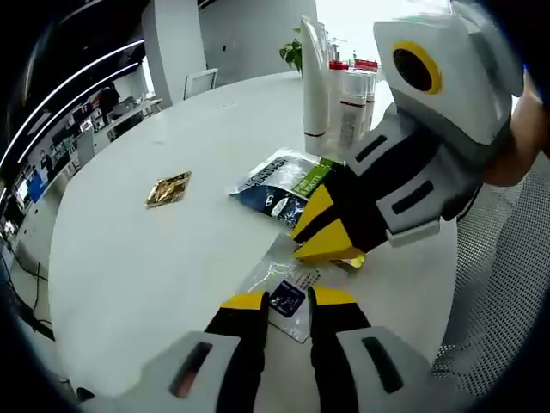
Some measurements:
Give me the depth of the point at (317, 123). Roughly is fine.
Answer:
The depth is 21 centimeters.
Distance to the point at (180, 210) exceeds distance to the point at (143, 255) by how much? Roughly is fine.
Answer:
Looks like 4 centimeters.
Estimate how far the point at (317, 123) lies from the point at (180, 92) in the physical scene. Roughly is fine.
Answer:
Looks like 288 centimeters.
